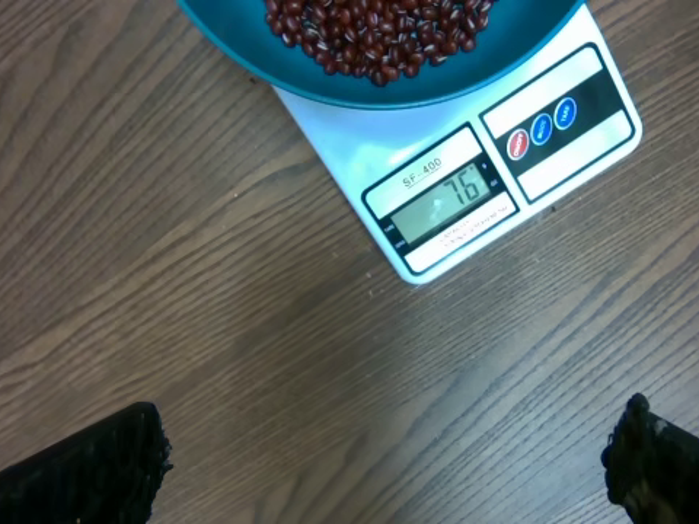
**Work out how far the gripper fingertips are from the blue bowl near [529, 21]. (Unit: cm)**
The gap is 16.9 cm.

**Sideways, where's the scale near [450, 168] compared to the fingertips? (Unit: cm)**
Approximately 2.9 cm right.

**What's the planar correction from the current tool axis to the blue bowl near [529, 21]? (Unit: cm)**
You'd move 5.4 cm right and 7.7 cm up.

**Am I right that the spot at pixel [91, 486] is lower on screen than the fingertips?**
Yes.

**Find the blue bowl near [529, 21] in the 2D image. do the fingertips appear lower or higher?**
The fingertips are lower in the 2D image.

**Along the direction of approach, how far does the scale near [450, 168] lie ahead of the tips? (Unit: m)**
Approximately 0.174 m.

